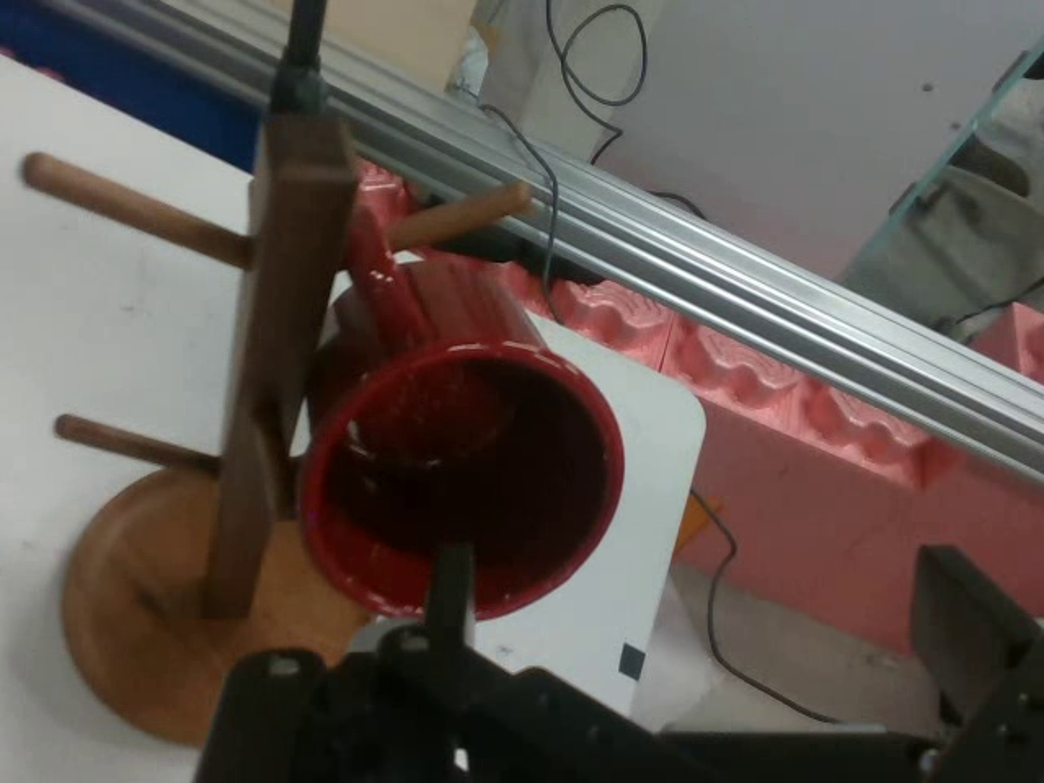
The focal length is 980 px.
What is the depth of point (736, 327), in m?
0.85
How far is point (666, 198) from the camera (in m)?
1.01
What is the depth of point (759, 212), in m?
1.00
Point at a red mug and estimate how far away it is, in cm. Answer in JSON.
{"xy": [459, 433], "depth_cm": 36.2}
